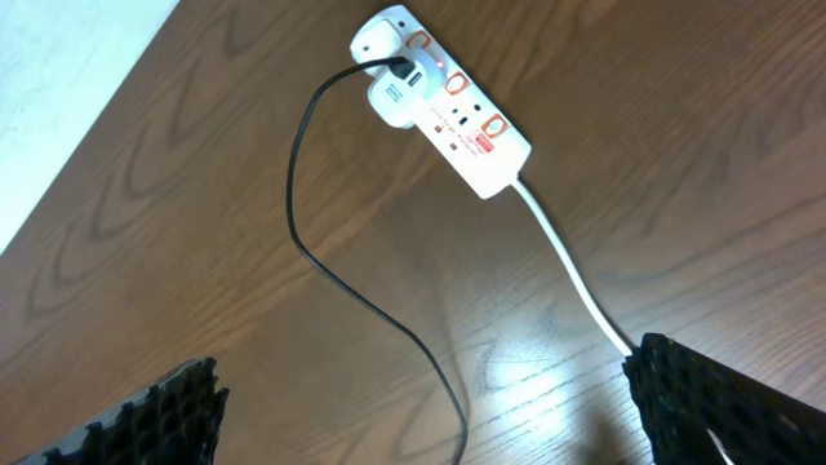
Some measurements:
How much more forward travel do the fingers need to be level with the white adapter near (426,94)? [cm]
31.5cm
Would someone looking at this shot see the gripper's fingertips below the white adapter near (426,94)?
yes
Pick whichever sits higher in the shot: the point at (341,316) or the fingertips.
the point at (341,316)
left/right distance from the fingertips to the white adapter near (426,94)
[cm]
right: 1.3cm
